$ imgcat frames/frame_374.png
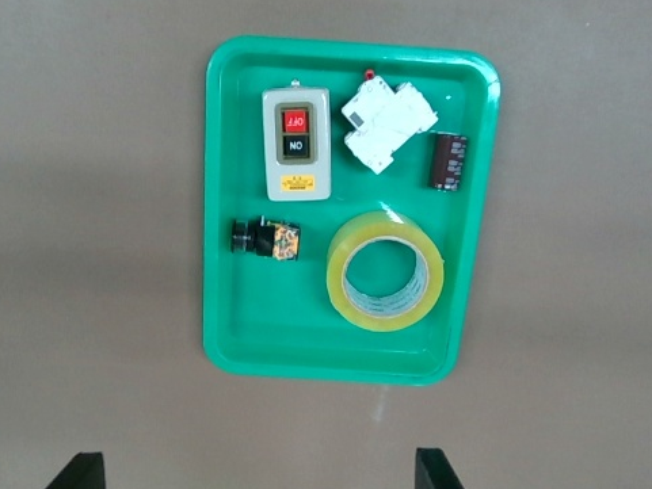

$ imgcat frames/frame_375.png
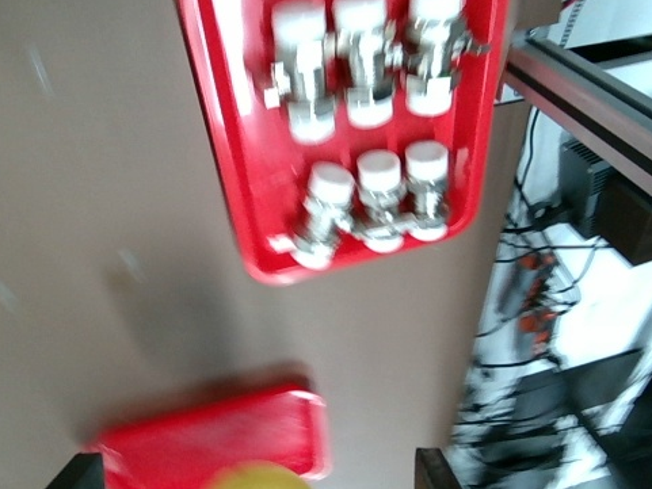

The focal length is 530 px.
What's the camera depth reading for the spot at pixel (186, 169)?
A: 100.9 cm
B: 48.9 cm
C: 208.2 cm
B
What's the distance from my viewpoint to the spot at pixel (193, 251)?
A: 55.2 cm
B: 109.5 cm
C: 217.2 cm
A
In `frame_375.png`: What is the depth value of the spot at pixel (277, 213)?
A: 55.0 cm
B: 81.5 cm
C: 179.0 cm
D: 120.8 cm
A
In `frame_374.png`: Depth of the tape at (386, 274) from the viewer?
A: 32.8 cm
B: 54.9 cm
B
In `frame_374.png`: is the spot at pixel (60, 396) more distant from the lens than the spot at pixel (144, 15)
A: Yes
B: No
A
